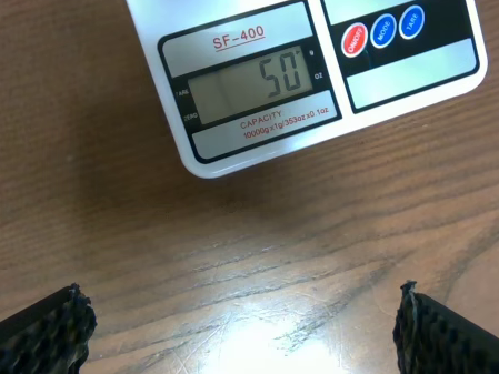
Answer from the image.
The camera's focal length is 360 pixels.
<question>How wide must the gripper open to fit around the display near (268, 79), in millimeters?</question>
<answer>19 mm wide.</answer>
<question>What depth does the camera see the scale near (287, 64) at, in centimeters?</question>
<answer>It's roughly 15.5 cm from the lens.</answer>
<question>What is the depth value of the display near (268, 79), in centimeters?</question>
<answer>15.4 cm from the camera.</answer>
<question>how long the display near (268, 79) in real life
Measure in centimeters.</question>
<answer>I'd put the display near (268, 79) at 5.0 cm.</answer>
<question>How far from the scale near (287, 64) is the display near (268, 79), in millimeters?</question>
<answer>Looks like 10 mm.</answer>
